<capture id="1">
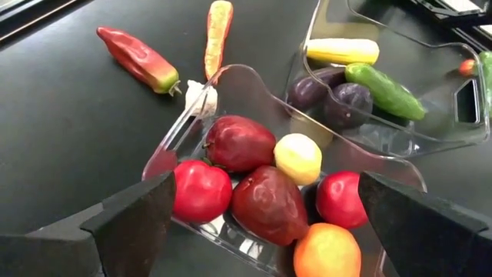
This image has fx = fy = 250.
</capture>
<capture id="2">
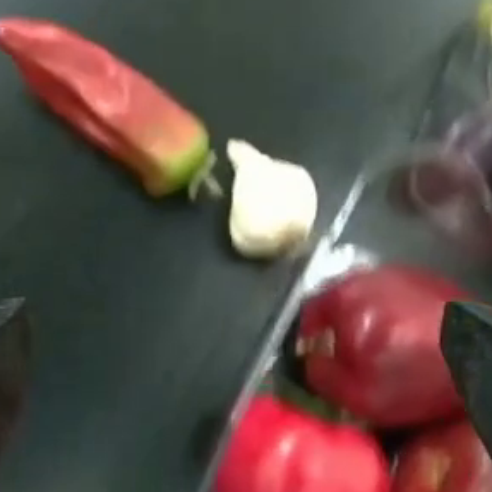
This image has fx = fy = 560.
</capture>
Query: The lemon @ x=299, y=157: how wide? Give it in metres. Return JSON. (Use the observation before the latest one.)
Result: {"result_m": 0.061}
